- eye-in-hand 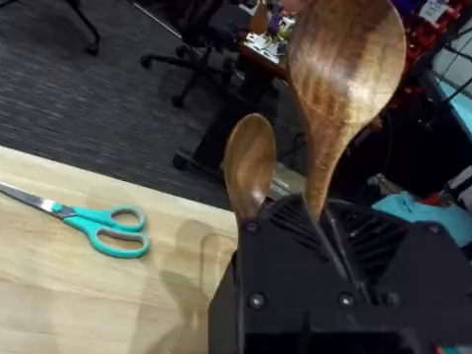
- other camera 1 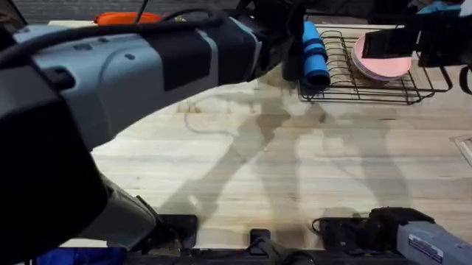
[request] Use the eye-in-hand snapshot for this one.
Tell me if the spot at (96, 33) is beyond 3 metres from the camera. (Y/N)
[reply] N.
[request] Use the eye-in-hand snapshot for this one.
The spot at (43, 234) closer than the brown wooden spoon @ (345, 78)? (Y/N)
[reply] N.
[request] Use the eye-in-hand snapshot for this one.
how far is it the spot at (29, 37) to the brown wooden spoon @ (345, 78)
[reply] About 2.37 metres apart.
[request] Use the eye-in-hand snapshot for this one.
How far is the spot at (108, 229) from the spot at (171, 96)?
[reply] About 1.98 metres, straight-line.
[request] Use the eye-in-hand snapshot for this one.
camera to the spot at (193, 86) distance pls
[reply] The depth is 2.51 metres.
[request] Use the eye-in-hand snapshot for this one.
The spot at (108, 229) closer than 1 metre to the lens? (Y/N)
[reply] Y.
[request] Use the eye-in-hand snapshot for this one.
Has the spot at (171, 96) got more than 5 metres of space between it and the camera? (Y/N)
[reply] N.
